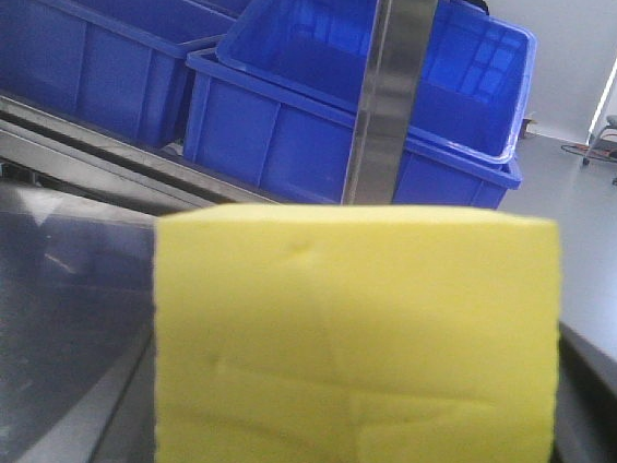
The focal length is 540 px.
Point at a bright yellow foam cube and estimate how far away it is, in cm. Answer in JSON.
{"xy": [355, 345], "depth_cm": 7.6}
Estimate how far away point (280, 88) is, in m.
0.71
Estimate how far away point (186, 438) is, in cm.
8.0
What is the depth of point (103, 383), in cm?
8.8
